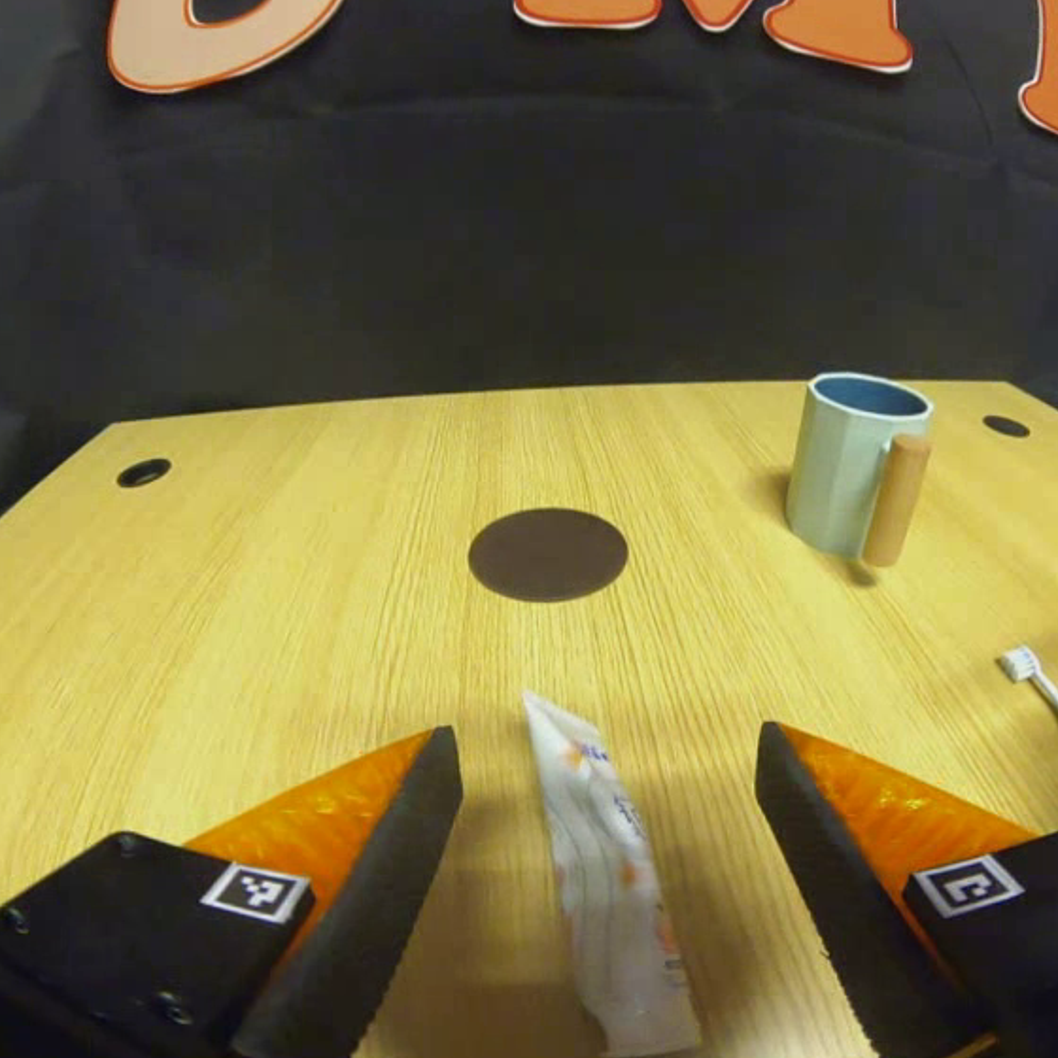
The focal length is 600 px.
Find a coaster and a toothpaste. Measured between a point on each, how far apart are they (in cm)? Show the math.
Coaster: at (550, 552), depth ≈ 36.1 cm
Toothpaste: at (611, 896), depth ≈ 16.3 cm
Gap in the image plane ≈ 12.0 cm
Depth gap = 36.1 − 16.3 = 19.8 cm
Straight-line distance = √(gap in the image plane² + depth gap²) = √(12.0² + 19.8²) = 23.2 cm
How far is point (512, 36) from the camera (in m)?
0.372
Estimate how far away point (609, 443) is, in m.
0.493
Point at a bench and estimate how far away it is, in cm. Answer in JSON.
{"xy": [246, 620], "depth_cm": 29.0}
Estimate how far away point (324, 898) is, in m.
0.070
